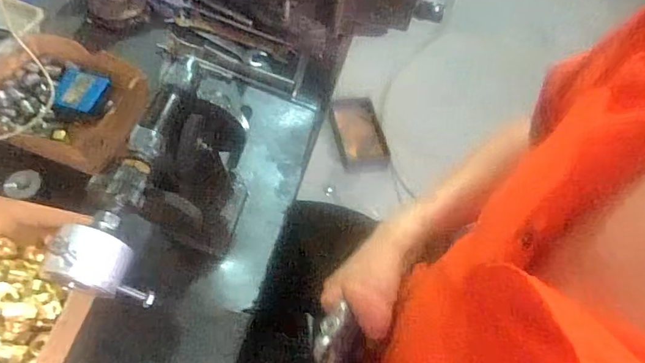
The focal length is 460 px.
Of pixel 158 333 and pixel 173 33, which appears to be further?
pixel 173 33

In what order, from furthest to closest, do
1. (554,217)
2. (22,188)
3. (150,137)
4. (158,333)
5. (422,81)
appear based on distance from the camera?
(422,81) → (22,188) → (158,333) → (150,137) → (554,217)

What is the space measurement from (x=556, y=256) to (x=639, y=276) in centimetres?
4.2

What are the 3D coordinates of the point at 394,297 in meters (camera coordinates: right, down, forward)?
(0.067, 0.108, 0.432)

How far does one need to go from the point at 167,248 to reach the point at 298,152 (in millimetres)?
190

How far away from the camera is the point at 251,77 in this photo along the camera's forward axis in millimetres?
600

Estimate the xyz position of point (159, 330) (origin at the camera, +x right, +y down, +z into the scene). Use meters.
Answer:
(-0.152, 0.139, 0.425)

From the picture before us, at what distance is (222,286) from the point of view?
453 mm

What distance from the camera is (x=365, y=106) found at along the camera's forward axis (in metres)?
1.439

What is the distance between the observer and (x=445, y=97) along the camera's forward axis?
159.8 centimetres

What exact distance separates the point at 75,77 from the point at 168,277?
27.2 centimetres

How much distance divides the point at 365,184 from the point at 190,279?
86.3 centimetres

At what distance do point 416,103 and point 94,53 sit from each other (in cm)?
120.2

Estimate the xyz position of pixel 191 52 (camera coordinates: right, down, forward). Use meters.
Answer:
(-0.175, -0.171, 0.604)

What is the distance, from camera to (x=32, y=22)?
1.745ft

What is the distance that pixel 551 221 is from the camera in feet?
0.820

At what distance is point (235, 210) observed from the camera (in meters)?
0.496

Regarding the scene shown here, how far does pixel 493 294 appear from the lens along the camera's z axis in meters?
0.281

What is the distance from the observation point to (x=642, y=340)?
0.181 metres

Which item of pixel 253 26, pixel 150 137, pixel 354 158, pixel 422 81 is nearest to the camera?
pixel 150 137

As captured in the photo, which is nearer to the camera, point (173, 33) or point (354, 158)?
point (173, 33)

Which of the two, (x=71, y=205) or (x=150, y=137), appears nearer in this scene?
(x=150, y=137)

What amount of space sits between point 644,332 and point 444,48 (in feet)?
4.996
